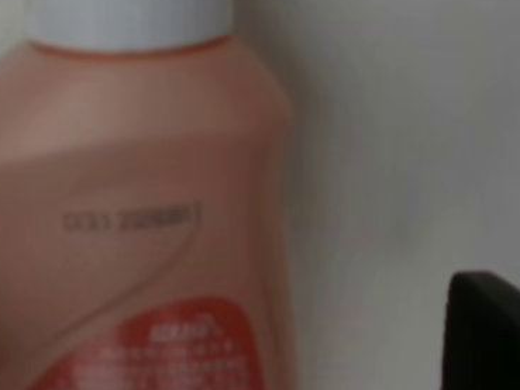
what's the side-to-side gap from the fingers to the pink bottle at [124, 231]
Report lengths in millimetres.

left 6

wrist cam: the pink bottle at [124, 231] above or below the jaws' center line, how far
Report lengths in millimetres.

up 16

